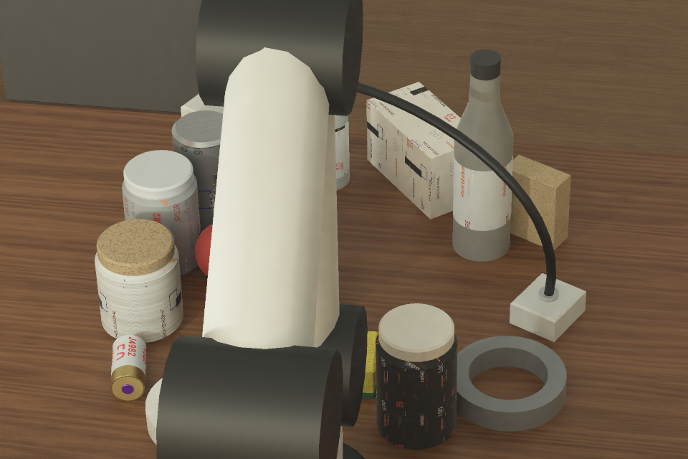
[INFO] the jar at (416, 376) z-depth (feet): 7
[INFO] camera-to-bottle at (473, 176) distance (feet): 7
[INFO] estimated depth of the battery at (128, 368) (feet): 7
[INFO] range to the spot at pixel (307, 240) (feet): 5
